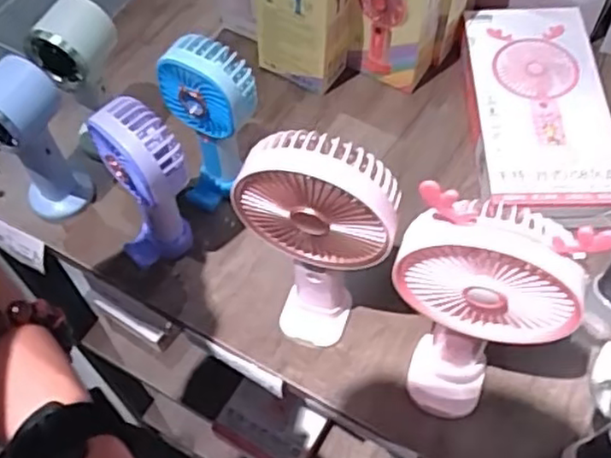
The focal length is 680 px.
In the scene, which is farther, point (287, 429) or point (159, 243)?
point (287, 429)

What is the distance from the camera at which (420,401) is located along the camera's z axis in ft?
1.757

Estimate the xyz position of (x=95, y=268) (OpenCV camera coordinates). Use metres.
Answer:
(-0.189, 0.036, 0.608)

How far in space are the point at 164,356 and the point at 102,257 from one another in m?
0.324

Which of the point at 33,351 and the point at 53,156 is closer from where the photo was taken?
the point at 33,351

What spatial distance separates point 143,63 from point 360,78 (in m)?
0.248

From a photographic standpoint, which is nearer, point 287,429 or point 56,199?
point 56,199

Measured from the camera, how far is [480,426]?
0.526 m

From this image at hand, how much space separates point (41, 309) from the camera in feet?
1.135

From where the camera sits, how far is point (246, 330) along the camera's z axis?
0.574 metres

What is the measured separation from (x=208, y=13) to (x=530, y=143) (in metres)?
0.392

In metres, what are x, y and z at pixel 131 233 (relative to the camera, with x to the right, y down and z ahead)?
(-0.162, 0.004, 0.628)

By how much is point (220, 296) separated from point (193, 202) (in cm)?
9.8

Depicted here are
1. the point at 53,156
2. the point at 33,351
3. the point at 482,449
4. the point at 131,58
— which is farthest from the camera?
the point at 131,58

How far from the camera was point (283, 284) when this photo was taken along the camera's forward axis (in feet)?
1.938

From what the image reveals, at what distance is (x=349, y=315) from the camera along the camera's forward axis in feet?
1.876

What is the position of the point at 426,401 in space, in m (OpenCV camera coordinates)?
(0.095, 0.135, 0.535)

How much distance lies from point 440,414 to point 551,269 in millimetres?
196

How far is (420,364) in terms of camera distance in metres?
0.543

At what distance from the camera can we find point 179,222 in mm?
601

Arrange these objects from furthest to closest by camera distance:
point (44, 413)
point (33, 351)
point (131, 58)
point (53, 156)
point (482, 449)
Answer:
point (131, 58), point (53, 156), point (482, 449), point (33, 351), point (44, 413)

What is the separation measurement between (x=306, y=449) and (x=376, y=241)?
462 mm

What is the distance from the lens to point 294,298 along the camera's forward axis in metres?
0.576
